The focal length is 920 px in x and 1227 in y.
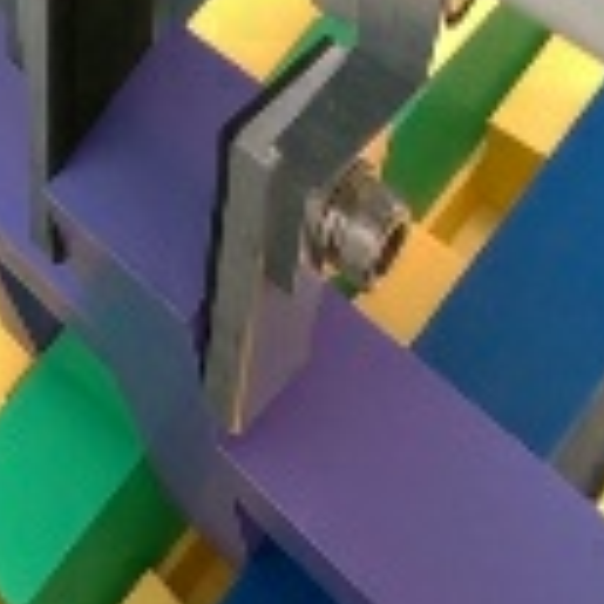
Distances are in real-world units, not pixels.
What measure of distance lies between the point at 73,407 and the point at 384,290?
8.9 centimetres

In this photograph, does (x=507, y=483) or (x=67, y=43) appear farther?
(x=507, y=483)

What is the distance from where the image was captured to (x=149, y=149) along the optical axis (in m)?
0.160

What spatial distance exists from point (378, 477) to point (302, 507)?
1.4cm

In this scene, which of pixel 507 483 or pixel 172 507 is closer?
pixel 507 483

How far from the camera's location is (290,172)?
11.8 centimetres

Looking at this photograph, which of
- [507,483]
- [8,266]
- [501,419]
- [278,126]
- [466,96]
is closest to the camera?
[278,126]

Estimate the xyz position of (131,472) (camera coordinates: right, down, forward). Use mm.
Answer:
(-39, 29, 209)

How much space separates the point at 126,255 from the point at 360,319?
5.2 centimetres

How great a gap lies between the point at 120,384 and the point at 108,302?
0.035 m

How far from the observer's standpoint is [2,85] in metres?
0.212

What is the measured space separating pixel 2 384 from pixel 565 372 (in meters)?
0.151

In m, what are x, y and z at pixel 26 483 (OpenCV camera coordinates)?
(-0.063, 0.031, 0.205)

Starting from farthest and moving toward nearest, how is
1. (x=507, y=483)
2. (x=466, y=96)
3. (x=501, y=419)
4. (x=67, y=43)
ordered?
(x=466, y=96) > (x=501, y=419) > (x=507, y=483) > (x=67, y=43)

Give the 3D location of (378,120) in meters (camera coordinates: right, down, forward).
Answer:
(0.009, -0.016, 0.118)

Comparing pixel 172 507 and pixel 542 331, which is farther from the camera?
pixel 172 507

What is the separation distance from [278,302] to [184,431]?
0.167 feet

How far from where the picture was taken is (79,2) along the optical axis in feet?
0.487

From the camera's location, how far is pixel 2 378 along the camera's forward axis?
0.259 meters

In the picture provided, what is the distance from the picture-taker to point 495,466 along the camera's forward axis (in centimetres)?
17.3

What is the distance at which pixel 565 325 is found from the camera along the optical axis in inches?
7.96

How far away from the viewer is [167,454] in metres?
0.206

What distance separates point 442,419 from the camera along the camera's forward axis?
17.7 cm
